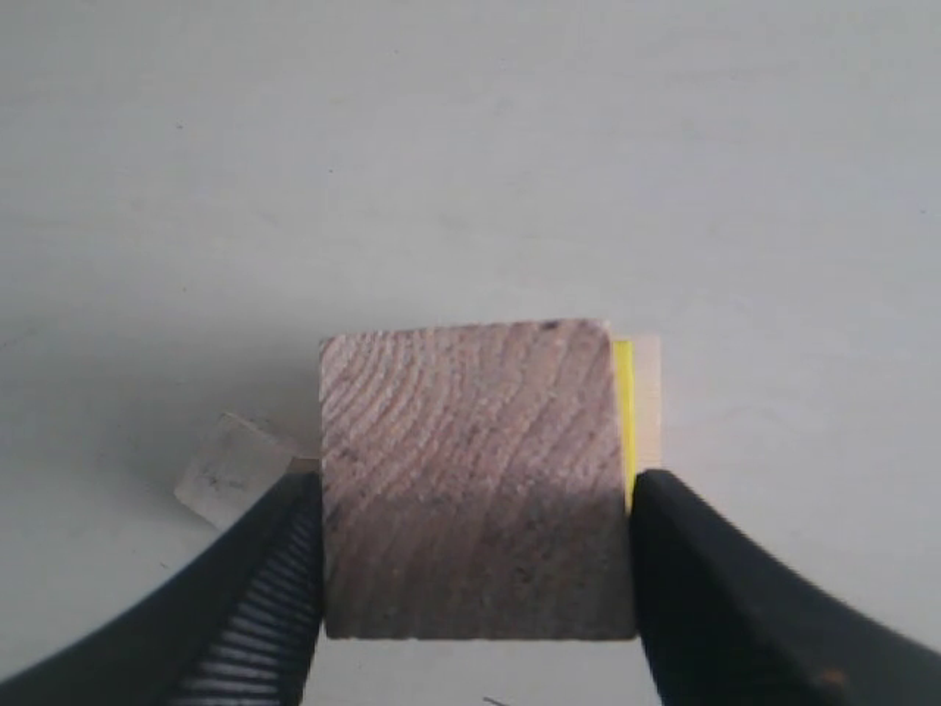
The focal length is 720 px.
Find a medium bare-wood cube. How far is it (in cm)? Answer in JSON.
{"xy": [475, 522], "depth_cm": 9.8}
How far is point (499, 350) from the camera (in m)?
0.11
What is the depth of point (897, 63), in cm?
31.2
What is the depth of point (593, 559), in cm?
10.6
